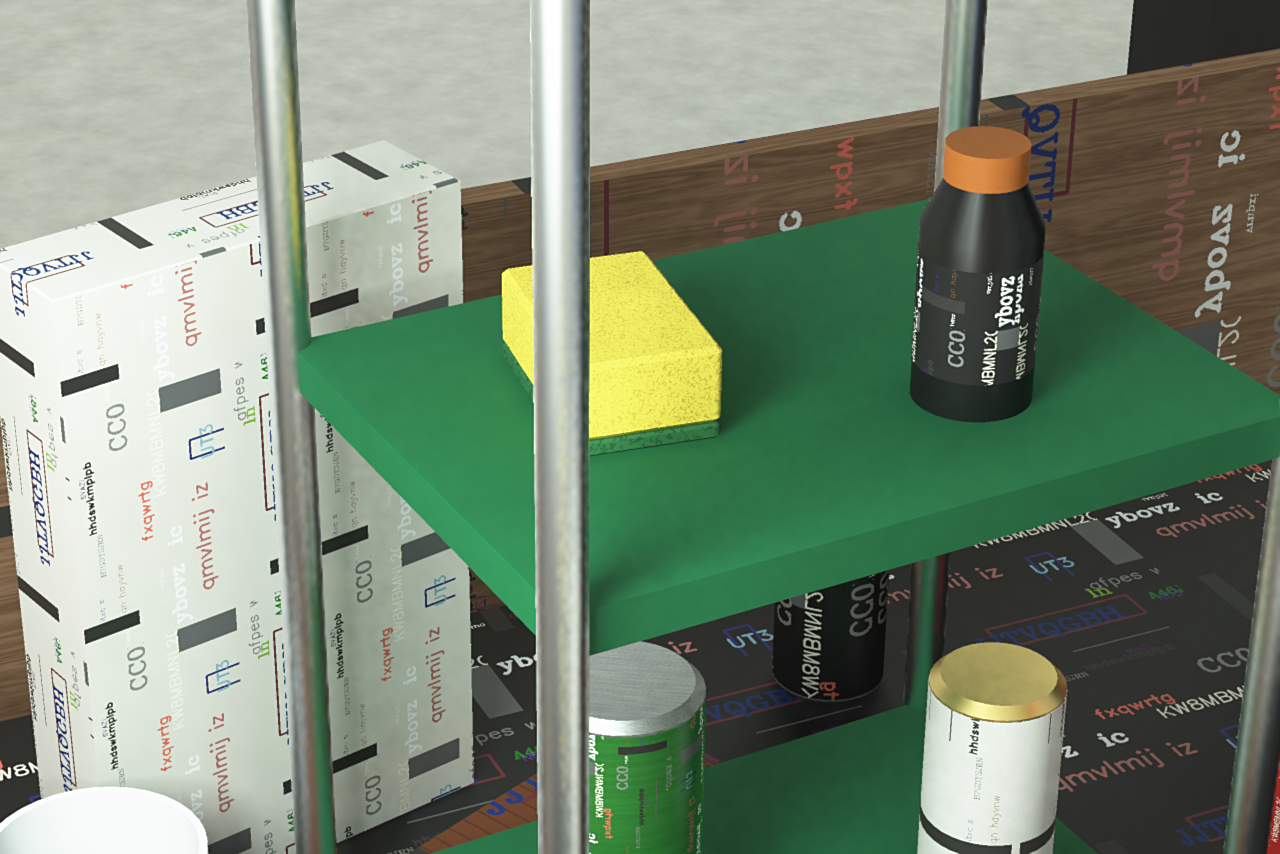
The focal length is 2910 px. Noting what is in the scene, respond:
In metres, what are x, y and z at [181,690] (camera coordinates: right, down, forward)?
(-0.186, 0.107, 1.184)

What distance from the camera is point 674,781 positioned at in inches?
44.41

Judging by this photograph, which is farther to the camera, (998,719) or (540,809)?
(998,719)

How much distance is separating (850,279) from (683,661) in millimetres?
165

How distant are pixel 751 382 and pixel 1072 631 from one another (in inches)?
16.48

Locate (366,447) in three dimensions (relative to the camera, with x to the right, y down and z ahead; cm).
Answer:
(-9.8, 0.7, 104.8)

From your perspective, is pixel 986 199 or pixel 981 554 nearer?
pixel 986 199

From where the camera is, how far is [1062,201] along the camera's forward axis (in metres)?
1.72

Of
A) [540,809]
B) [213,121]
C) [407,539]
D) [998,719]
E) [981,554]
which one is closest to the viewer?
[540,809]

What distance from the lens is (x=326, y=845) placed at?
1.20 metres

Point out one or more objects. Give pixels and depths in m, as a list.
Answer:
- sponge (630,355): 1.010 m

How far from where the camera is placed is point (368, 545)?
1.22 m

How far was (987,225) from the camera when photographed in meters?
1.01

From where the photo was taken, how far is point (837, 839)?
1250 millimetres

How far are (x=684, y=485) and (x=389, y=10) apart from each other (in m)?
3.62

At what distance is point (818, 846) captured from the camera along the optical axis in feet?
4.09

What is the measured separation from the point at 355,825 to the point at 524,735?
0.351ft

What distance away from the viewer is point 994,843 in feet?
3.69
